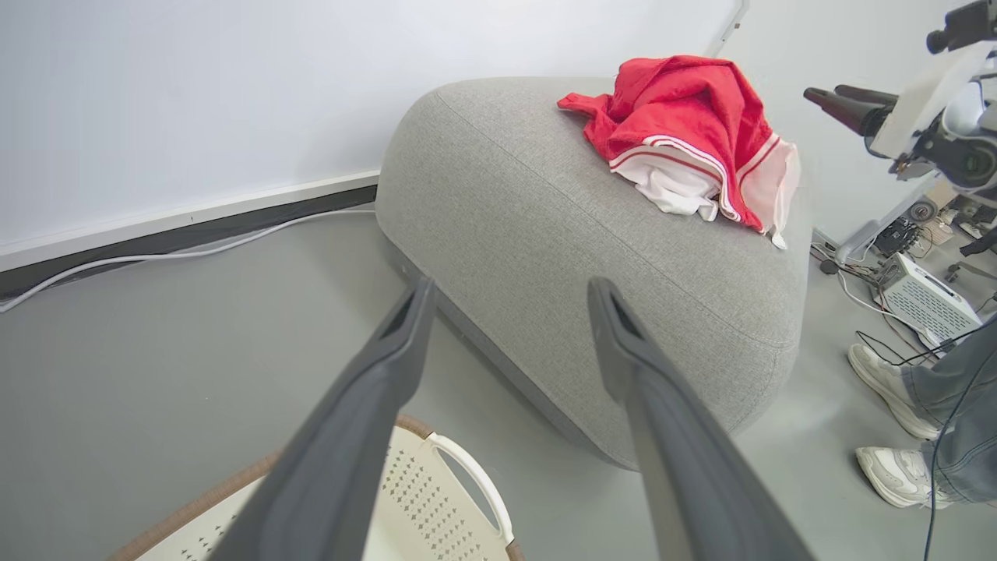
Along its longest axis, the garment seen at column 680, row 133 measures 26.1 cm.
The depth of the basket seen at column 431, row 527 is 34.7 cm.
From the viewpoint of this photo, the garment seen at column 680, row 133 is 36.8 cm away.
